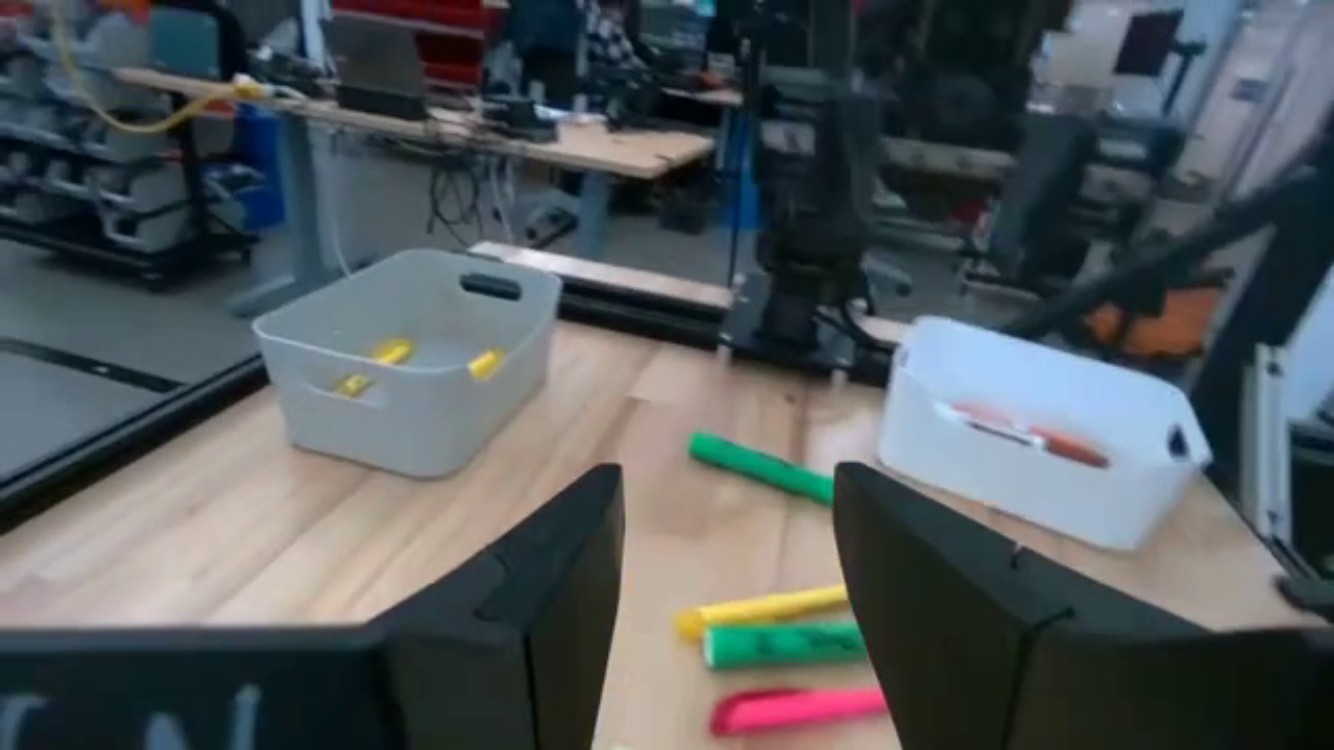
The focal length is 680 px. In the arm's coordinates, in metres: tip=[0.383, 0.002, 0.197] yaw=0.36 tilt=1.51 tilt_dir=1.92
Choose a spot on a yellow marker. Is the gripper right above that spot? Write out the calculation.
Yellow marker: at (784, 605)
Going straight down, the gripper lands: below the image
Gap right in the image: about 0.076 m
Gap up in the image: about 0.188 m
Image right, in the arm's axes = (cos(yaw), sin(yaw)) = (cos(0.36), sin(0.36)) = (0.936, 0.352)
Image up, in the arm's axes = (-sin(yaw), cos(yaw)) = (-0.352, 0.936)
Move = gap right * image right + gap up * image up = 0.076 * (0.936, 0.352) + 0.188 * (-0.352, 0.936) = (0.005, 0.203) m
Goal = tip + move = (0.383, 0.002) + (0.005, 0.203) = (0.388, 0.205) m
Length of the move = sqrt(0.005^2 + 0.203^2) = 0.203 m
Lined up (within 0.02 m)? 0.203 >= 0.02, so no
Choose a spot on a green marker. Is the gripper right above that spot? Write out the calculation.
Green marker: at (715, 451)
Going straight down, the gripper lands: below the image
Gap right in the image: about 0.046 m
Gap up in the image: about 0.323 m
Image right, in the arm's axes = (cos(yaw), sin(yaw)) = (cos(0.36), sin(0.36)) = (0.936, 0.352)
Image up, in the arm's axes = (-sin(yaw), cos(yaw)) = (-0.352, 0.936)
Move = gap right * image right + gap up * image up = 0.046 * (0.936, 0.352) + 0.323 * (-0.352, 0.936) = (-0.071, 0.319) m
Goal = tip + move = (0.383, 0.002) + (-0.071, 0.319) = (0.312, 0.321) m
Length of the move = sqrt((-0.071)^2 + 0.319^2) = 0.327 m
Lined up (within 0.02 m)? 0.327 >= 0.02, so no
